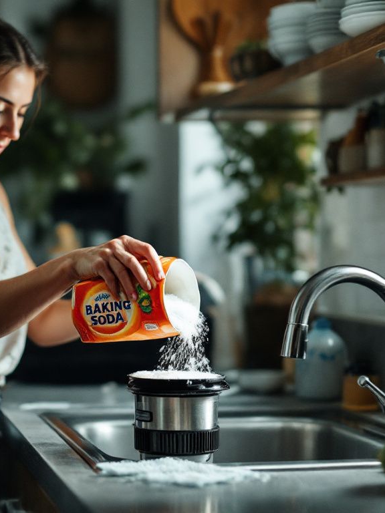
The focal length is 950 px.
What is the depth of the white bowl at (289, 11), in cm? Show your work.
Opposite edges: (269, 11), (314, 9)
Actual span ~ 8.4 cm
Apparent span = sqrt((314 - 269)**2 + (11 - 9)**2) = 45 px
Distance = focal length * actual span / apparent span = 950 * 8.4 / 45 = 177.3 cm
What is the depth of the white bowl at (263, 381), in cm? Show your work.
Opposite edges: (237, 381), (284, 381)
Actual span ~ 10.1 cm
Apparent span = 284 - 237 = 47 px
Distance = focal length * actual span / apparent span = 950 * 10.1 / 47 = 204.1 cm
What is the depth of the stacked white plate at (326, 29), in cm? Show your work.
Opposite edges: (318, 0), (318, 53)
Actual span ~ 9.3 cm
Apparent span = 53 - 0 = 53 px
Distance = focal length * actual span / apparent span = 950 * 9.3 / 53 = 166.7 cm
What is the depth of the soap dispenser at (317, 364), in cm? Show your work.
Opposite edges: (324, 317), (307, 399)
Actual span ~ 17.2 cm
Apparent span = sqrt((324 - 307)**2 + (399 - 317)**2) = 84 px
Distance = focal length * actual span / apparent span = 950 * 17.2 / 84 = 194.5 cm
